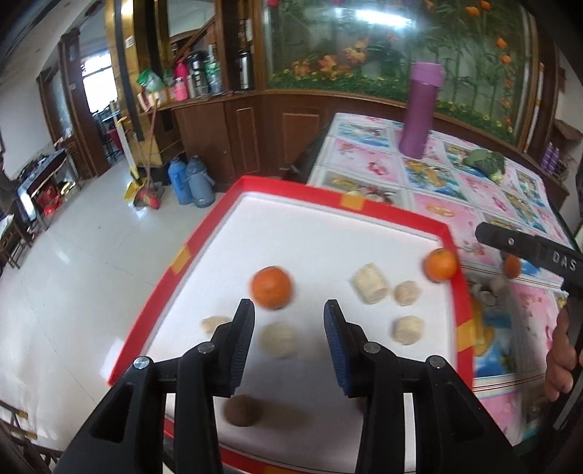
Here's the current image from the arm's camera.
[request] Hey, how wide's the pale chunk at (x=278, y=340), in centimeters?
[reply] 2.7
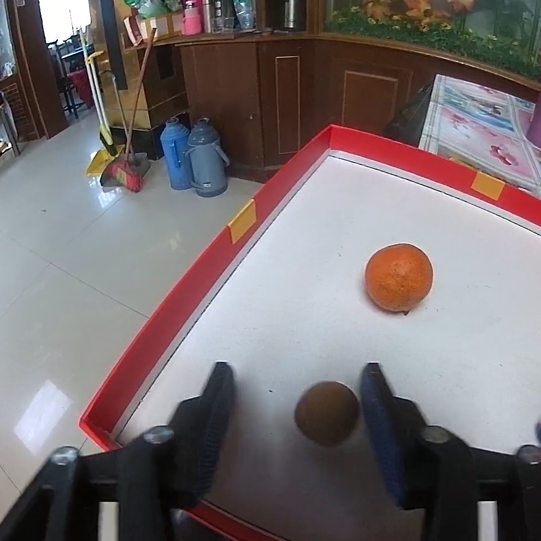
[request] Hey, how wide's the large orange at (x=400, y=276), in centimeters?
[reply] 3.5
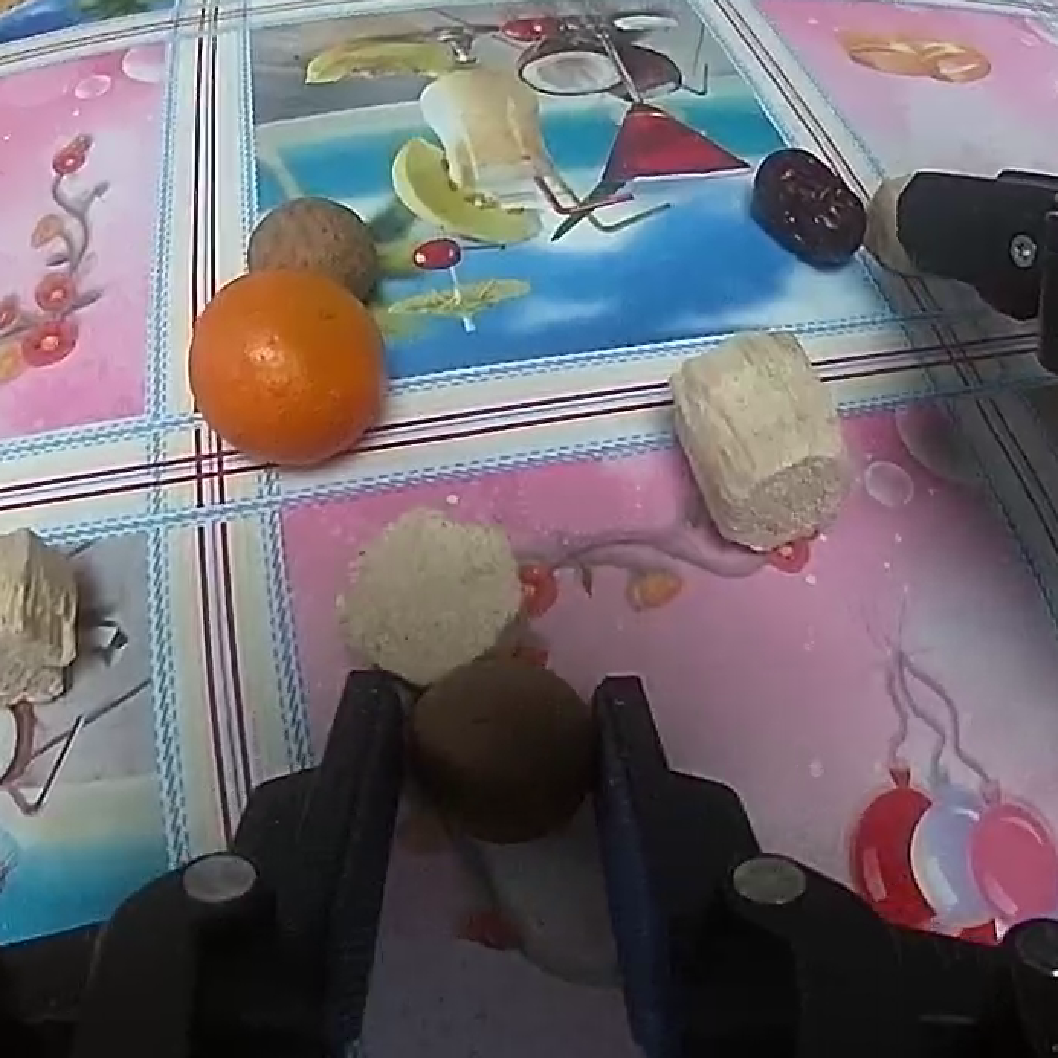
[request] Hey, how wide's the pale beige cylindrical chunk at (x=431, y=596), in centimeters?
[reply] 2.4
